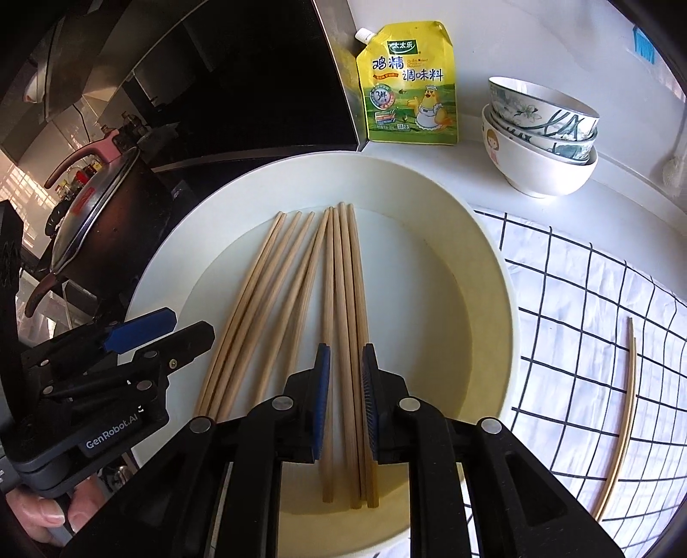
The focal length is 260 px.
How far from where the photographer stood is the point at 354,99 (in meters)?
0.27

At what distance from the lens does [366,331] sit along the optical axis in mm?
174

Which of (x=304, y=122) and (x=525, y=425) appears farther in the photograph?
(x=304, y=122)

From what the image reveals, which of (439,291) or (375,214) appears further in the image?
(375,214)

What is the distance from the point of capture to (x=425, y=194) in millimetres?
167

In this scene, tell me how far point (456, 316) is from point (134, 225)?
0.32 meters

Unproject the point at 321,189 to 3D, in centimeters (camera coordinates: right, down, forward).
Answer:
(-2.1, -9.3, 22.6)

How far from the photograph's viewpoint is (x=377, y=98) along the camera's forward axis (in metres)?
0.27

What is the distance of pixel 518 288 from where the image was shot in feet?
0.60

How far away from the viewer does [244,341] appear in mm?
197

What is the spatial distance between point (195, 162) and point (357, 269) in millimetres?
513

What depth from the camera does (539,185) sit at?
188 mm

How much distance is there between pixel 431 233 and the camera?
18.6 cm

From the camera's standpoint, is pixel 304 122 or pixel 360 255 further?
pixel 304 122

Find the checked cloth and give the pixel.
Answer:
[579,301]

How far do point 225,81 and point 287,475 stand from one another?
46.6 cm

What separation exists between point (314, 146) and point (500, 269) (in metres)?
0.32

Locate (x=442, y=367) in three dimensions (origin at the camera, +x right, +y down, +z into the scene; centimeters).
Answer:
(6.2, 4.7, 15.5)
